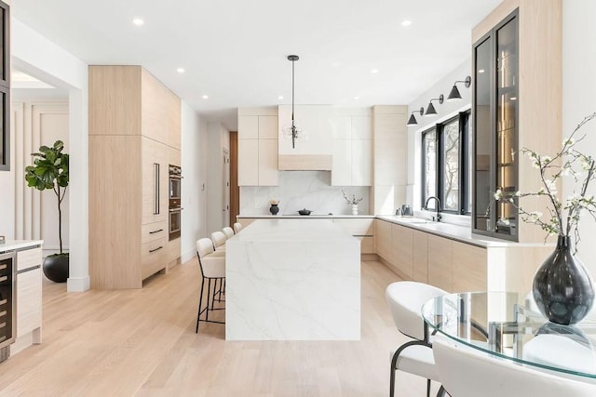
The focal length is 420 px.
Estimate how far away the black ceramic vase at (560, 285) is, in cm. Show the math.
Edge pixels: (564, 235), (564, 325)
Actual size ≈ 33.5 cm
Size in pixels = 325 − 235 = 90 px
Distance from the camera = focal length × actual size / size in pixels = 420 × 33.5 / 90 = 156.3 cm
